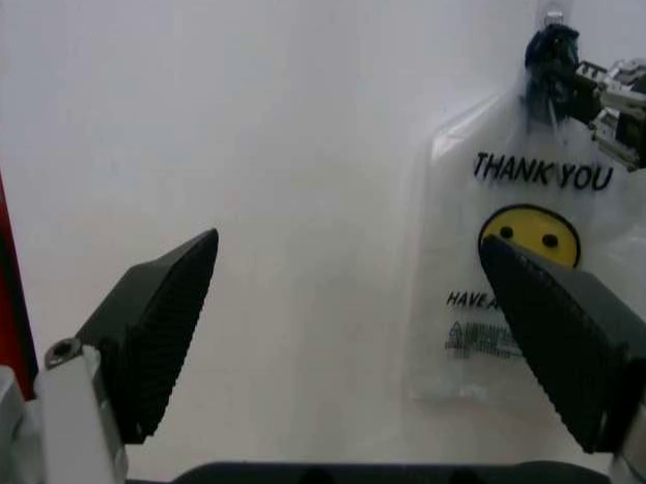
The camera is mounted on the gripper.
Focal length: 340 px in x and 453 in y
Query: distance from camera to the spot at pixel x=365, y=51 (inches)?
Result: 17.9 inches.
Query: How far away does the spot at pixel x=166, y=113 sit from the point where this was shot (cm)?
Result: 48.0 centimetres.
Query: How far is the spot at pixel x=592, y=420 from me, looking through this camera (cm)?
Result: 8.0 centimetres.
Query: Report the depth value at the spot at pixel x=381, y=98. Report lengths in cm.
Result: 46.6 centimetres.
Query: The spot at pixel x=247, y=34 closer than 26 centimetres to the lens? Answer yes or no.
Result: No.
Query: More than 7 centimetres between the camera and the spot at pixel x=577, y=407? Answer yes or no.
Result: Yes.
